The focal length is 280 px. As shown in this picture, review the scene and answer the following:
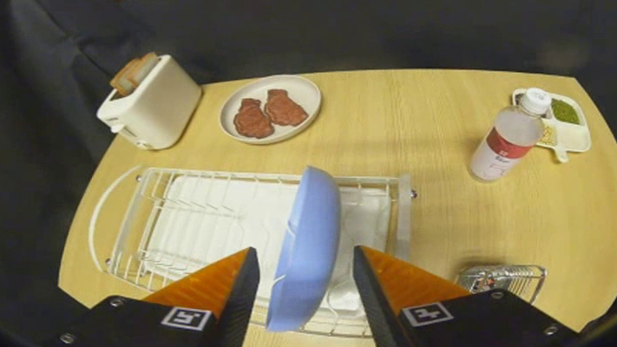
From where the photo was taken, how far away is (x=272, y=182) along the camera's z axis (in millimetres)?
449

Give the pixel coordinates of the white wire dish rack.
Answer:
[182, 221]

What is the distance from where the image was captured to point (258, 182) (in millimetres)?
444

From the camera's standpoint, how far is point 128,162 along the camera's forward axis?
1.856 feet

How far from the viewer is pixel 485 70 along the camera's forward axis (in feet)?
1.45

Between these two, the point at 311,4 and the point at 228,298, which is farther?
the point at 311,4

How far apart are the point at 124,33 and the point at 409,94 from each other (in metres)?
0.69

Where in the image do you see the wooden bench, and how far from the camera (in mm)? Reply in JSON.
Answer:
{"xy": [425, 126], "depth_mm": 431}

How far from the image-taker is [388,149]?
432mm

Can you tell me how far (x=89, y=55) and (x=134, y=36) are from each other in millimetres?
236

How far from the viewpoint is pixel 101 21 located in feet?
1.57

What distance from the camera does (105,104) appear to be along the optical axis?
457mm

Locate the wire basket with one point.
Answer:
[503, 279]

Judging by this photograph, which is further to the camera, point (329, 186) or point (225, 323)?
point (329, 186)

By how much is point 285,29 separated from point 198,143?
315 millimetres

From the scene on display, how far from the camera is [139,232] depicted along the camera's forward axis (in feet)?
1.51

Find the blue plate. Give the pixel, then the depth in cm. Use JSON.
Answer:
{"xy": [304, 247], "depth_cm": 16.5}

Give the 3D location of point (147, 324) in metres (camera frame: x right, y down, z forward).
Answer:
(-0.049, 0.056, 0.066)

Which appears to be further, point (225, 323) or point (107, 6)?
point (107, 6)

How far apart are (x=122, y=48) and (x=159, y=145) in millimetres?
373

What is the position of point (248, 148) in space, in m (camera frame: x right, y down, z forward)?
(-0.106, -0.050, 0.497)
